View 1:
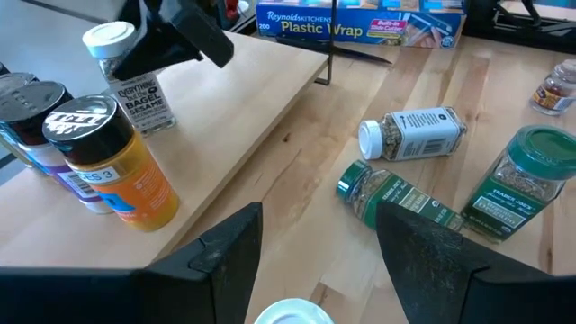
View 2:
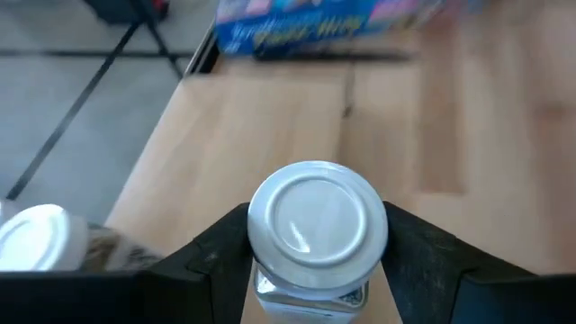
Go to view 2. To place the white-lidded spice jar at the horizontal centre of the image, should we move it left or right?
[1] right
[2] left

[1] right

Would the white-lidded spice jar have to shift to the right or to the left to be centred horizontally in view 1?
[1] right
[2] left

[2] left

